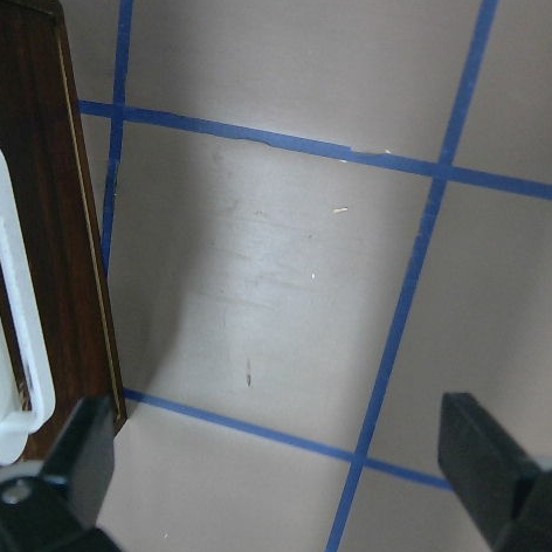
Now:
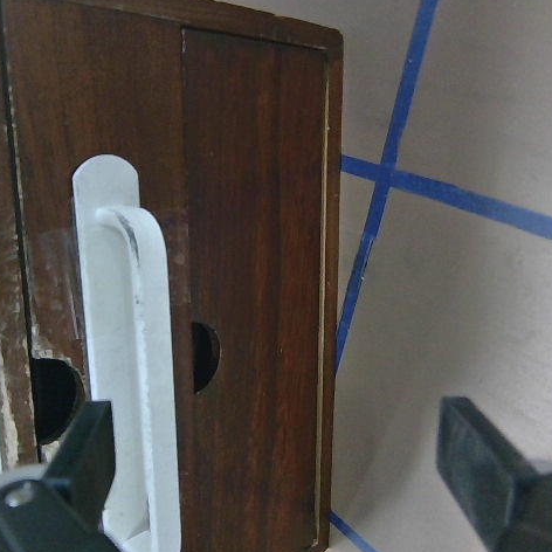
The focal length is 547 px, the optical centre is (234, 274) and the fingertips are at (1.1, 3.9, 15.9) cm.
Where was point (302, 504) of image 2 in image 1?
[104, 387]
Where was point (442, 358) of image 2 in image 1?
[184, 236]
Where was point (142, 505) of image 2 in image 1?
[8, 388]
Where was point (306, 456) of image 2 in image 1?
[100, 344]
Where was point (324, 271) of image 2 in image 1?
[84, 192]
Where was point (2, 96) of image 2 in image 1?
out of view
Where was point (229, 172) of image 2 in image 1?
[9, 110]
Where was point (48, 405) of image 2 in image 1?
out of view
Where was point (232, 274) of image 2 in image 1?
[25, 195]
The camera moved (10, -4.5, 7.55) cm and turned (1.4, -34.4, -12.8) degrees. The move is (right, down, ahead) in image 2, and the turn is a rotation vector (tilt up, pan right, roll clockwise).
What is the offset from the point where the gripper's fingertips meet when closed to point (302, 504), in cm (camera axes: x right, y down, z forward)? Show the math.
In image 1: (104, 387)
Lens distortion: small
Corrected for the turn = (104, 387) rotated by (-1.4, 34.4, 12.8) degrees = (416, 410)
Disparity in x = 416 - 302 = 114 px
Pixels from centre = 416 - 234 = 182 px
Depth = (focal length * move right - pixels from centre * move ahead) / disparity = (547 * 10 - 182 * 7.55) / 114 = (5470 - 1374.1) / 114 = 4095.9 / 114 = 35.9 cm
Right of the camera = (x - centre x) * depth / focal length = (302 - 234) * 35.9 / 547 = 4.5 cm
Down from the camera = (y - centre y) * depth / focal length = (504 - 274) * 35.9 / 547 = 15.1 cm
Offset = (right, down, depth) - fingertips = (4.5, 15.1, 35.9) - (1.1, 3.9, 15.9) = (3.4, 11.2, 20.0) cm
If I closed now, would that point be between the fingertips? no
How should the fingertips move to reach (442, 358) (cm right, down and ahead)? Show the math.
In image 1: (184, 236)
Lens distortion: small
Corrected for the turn = (184, 236) rotated by (-1.4, 34.4, 12.8) degrees = (546, 275)
Disparity in x = 546 - 442 = 104 px
Pixels from centre = 546 - 234 = 312 px
Depth = (focal length * move right - pixels from centre * move ahead) / disparity = (547 * 10 - 312 * 7.55) / 104 = (5470 - 2355.6) / 104 = 3114.4 / 104 = 29.9 cm
Right of the camera = (x - centre x) * depth / focal length = (442 - 234) * 29.9 / 547 = 11.4 cm
Down from the camera = (y - centre y) * depth / focal length = (358 - 274) * 29.9 / 547 = 4.6 cm
Offset = (right, down, depth) - fingertips = (11.4, 4.6, 29.9) - (1.1, 3.9, 15.9) = (10.3, 0.7, 14.0) cm
If I closed now, would that point be between the fingertips? no
